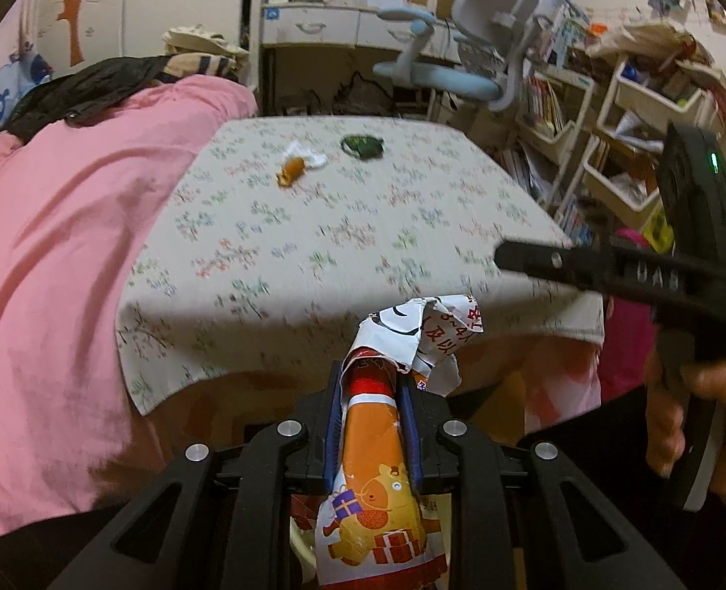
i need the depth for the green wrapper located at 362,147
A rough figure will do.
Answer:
Roughly 406 mm.
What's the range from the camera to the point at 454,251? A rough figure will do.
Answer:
Roughly 280 mm from the viewpoint.
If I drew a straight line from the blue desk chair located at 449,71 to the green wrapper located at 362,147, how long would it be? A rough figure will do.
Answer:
Straight line: 577 mm.
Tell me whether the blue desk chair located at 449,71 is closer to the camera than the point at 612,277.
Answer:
No.
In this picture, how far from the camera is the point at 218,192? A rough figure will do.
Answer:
Looks like 314 mm.
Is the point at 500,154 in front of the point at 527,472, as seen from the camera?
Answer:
No.
